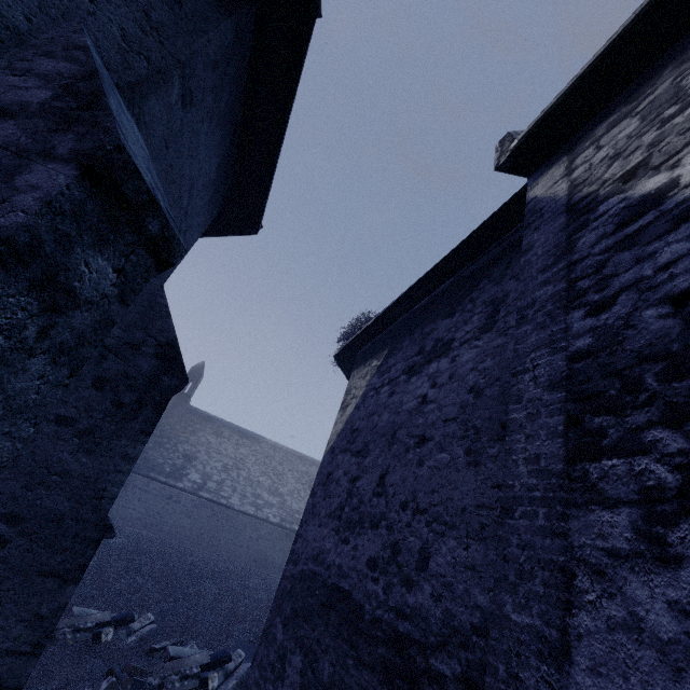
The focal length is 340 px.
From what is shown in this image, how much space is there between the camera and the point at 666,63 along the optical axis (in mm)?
2688

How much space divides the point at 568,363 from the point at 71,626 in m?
7.94

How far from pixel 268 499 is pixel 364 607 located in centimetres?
2393

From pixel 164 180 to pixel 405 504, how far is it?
4602mm

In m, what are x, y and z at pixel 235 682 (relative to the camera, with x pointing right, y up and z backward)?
(-1.86, -5.74, -5.86)

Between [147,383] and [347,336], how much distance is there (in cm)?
543

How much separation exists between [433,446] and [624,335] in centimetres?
270

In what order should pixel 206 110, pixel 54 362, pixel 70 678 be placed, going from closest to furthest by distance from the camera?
1. pixel 54 362
2. pixel 206 110
3. pixel 70 678

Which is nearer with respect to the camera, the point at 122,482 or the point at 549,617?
the point at 549,617

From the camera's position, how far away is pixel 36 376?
4.94 feet

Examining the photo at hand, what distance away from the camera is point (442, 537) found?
3.48m

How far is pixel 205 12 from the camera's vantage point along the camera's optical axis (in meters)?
3.11

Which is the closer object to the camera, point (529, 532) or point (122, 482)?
point (529, 532)

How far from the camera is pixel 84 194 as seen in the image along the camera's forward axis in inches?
61.6

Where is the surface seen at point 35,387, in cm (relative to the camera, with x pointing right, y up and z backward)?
(-136, -19, -151)

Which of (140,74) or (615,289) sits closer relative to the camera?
(615,289)

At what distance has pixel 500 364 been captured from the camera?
152 inches

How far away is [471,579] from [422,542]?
0.78 m

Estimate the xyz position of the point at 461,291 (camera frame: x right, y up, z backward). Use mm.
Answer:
(1864, 850, -5496)

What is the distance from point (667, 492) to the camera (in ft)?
4.75

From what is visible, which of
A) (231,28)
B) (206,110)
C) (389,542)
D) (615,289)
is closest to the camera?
(615,289)

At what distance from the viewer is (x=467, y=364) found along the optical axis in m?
4.41

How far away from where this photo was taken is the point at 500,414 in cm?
353
